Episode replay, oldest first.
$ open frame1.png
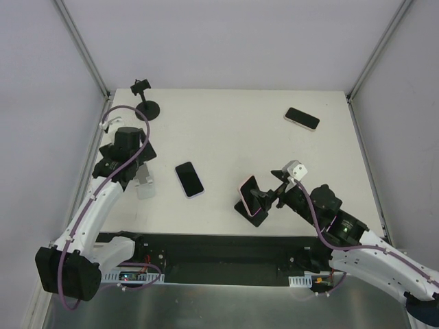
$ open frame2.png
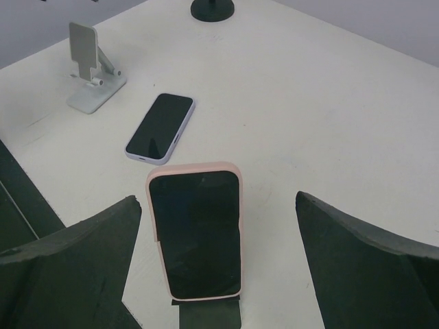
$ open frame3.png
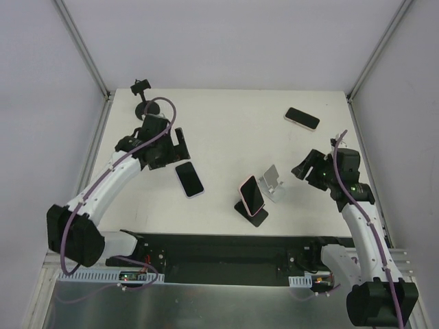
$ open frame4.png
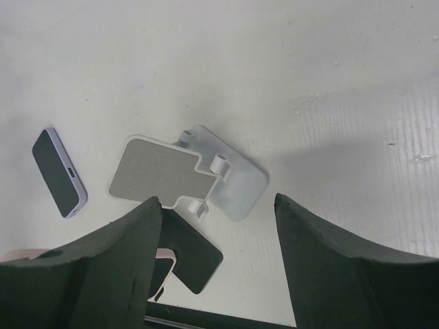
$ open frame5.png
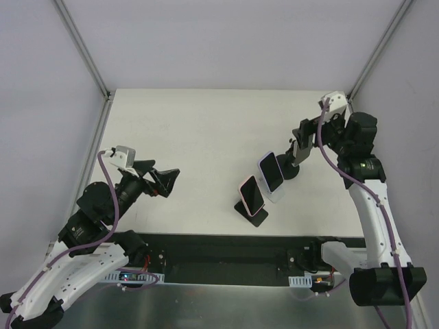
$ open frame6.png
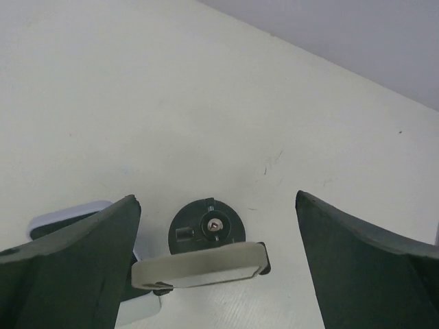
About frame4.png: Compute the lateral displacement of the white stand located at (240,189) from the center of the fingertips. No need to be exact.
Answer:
That's 2 cm right.
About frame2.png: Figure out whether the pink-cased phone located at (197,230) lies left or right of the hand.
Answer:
For the pink-cased phone located at (197,230), it's left.
